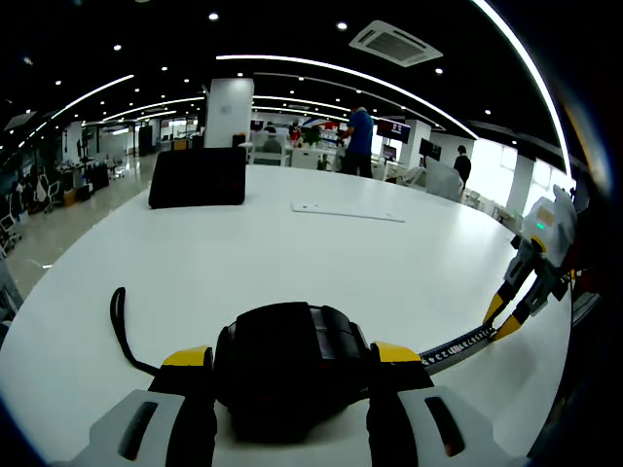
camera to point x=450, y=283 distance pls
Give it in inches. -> Close to 10.5 inches.
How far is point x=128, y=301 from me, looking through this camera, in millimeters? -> About 163 millimeters from the camera.
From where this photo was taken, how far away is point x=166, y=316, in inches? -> About 6.4 inches from the camera.
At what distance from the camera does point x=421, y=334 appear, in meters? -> It's roughly 0.181 meters from the lens.
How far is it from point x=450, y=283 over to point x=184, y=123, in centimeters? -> The distance is about 666.7 centimeters.
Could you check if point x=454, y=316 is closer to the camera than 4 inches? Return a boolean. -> False
